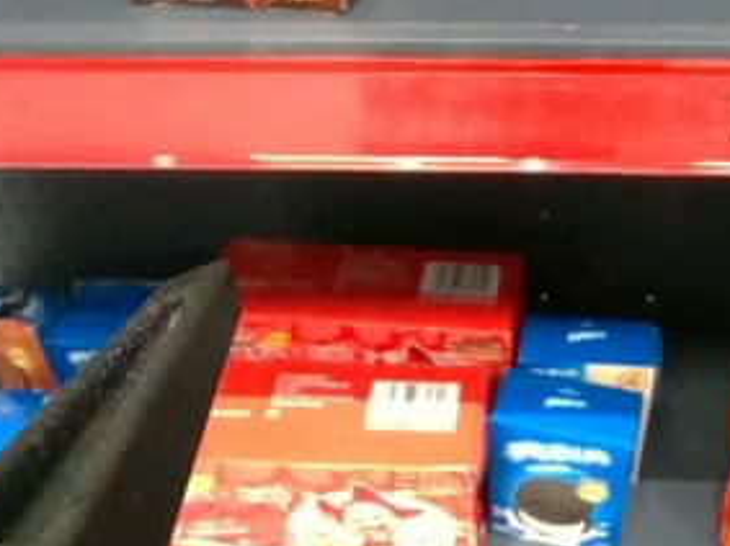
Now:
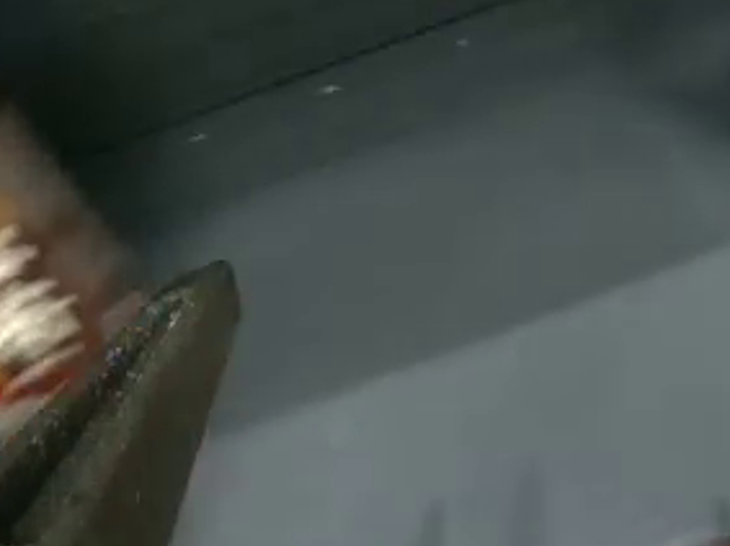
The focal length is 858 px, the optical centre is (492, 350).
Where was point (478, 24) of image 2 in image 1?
out of view
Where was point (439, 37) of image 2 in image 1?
out of view
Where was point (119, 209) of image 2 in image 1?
out of view
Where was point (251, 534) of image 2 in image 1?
out of view
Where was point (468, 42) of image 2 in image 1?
out of view
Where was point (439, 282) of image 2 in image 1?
out of view
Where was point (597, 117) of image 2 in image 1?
out of view
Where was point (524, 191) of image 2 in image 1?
out of view
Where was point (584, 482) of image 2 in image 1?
out of view
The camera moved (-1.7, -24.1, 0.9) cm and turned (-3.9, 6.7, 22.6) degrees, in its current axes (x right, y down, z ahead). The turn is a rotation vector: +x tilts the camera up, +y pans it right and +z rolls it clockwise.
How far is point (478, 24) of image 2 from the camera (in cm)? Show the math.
Match in image 1: out of view, so can't triangulate
Depth by eye ≈ 48.7 cm
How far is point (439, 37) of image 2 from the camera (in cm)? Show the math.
Match in image 1: out of view, so can't triangulate
Depth by eye ≈ 48.6 cm
